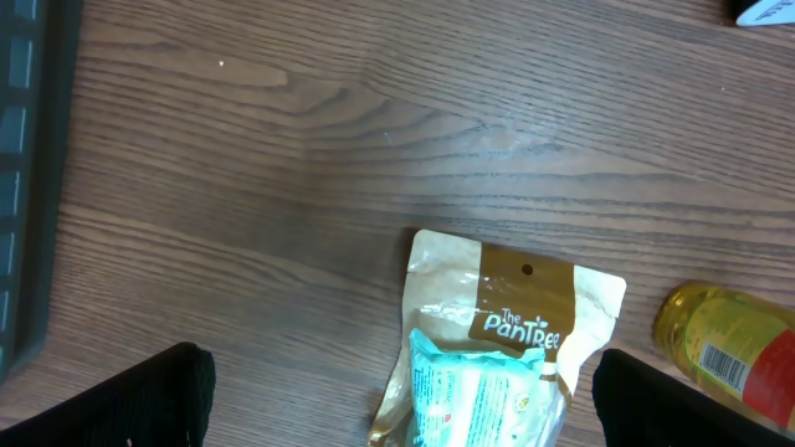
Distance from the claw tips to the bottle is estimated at 23 cm.
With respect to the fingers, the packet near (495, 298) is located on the right.
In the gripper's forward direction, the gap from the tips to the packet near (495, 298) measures 13 cm.
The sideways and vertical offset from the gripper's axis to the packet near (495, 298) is 6 cm right and 8 cm down.
